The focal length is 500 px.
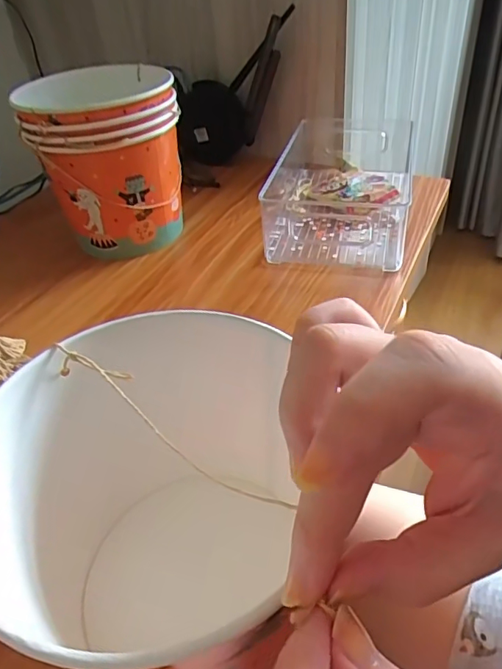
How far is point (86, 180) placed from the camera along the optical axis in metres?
0.507

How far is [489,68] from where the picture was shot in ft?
6.926

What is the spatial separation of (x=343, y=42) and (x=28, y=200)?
1.555 ft

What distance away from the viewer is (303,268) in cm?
53.5

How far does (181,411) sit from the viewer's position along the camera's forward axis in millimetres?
293

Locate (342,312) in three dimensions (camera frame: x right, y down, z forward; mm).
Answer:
(36, -9, 194)

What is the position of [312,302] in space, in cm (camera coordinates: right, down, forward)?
(6.2, -3.2, 49.8)

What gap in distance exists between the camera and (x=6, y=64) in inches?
32.57

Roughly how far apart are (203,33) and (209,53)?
25 mm

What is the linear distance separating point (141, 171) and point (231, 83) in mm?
262

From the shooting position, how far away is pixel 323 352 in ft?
0.526

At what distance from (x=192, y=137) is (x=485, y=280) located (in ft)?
4.316

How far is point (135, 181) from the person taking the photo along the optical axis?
0.520 meters

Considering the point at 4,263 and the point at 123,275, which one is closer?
the point at 123,275

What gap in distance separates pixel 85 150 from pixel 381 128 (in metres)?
0.395

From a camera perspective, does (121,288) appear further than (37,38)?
No

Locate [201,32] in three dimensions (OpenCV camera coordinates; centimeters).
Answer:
(-6.7, -40.9, 67.6)

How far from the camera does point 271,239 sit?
1.844 feet

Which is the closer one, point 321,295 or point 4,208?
point 321,295

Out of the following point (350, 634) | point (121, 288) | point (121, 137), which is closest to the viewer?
point (350, 634)

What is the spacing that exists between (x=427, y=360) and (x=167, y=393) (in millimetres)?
194

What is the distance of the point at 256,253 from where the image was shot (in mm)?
560

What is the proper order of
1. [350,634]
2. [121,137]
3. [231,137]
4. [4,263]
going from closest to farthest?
1. [350,634]
2. [121,137]
3. [4,263]
4. [231,137]
